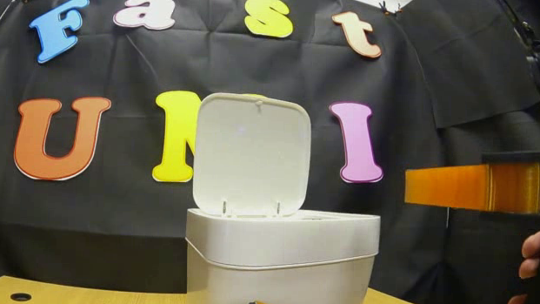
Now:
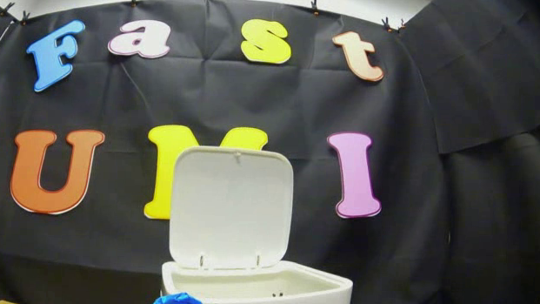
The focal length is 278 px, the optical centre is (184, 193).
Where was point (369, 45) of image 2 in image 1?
[367, 25]
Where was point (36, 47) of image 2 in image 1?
[39, 21]
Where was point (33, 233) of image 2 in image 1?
[38, 201]
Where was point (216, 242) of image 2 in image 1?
[236, 191]
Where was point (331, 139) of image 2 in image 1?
[333, 108]
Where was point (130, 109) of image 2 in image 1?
[137, 76]
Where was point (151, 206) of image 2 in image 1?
[160, 169]
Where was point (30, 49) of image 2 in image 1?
[33, 23]
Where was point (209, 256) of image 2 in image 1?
[231, 203]
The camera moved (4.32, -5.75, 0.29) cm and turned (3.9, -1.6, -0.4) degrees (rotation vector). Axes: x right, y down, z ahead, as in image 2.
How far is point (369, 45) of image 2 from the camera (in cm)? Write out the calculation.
Same point in image 1: (367, 25)
Lens distortion: too large to triangulate
Estimated depth ≈ 79.7 cm
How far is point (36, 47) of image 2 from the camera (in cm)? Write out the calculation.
Same point in image 1: (39, 21)
Lens distortion: too large to triangulate
Estimated depth ≈ 80.5 cm
